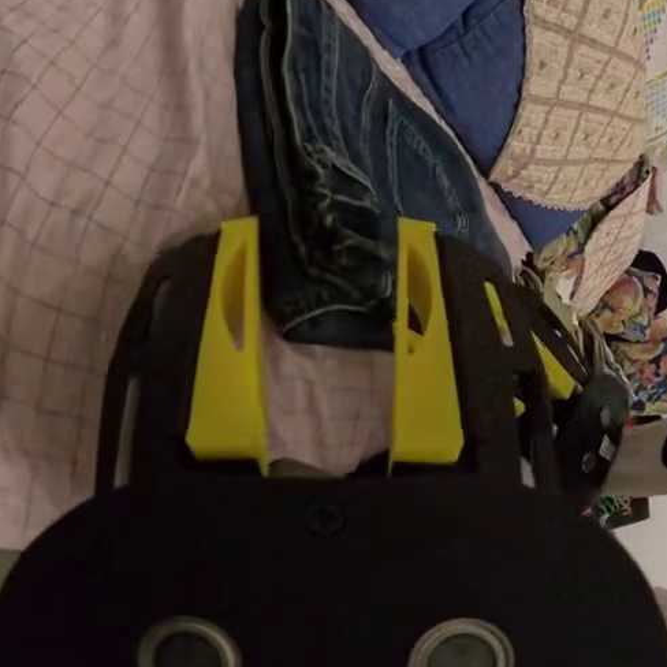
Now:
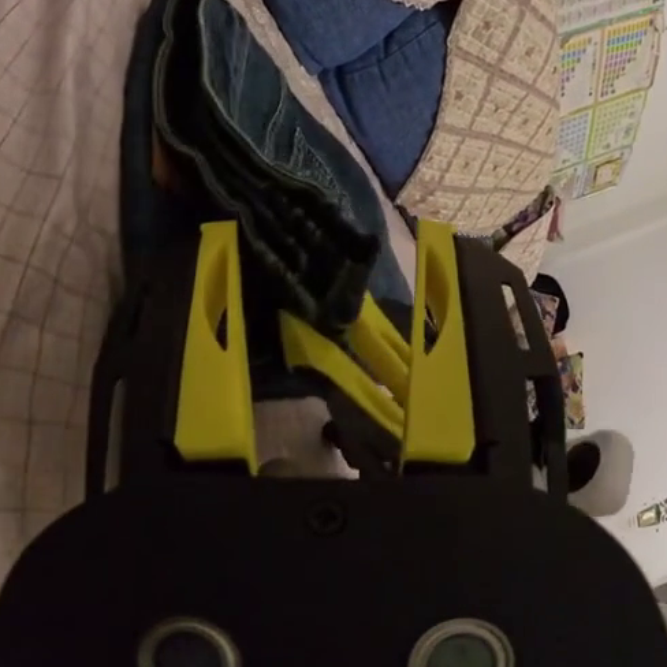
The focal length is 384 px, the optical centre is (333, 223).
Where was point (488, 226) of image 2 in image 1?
[585, 199]
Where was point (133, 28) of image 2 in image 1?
[233, 22]
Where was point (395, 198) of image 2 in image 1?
[488, 175]
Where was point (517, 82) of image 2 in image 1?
[598, 46]
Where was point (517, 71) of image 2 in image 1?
[597, 35]
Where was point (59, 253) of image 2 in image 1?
[197, 204]
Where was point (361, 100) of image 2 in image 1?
[446, 78]
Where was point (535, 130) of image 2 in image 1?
[622, 95]
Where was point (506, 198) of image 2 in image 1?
[601, 169]
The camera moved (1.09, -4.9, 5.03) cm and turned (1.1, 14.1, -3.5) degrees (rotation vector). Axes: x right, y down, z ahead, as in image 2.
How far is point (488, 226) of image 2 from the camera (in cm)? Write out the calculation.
Same point in image 1: (585, 199)
Lens distortion: too large to triangulate
Depth by eye ≈ 249.7 cm
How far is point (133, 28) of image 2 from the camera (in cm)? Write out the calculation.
Same point in image 1: (233, 22)
Lens distortion: too large to triangulate
Depth by eye ≈ 44.0 cm
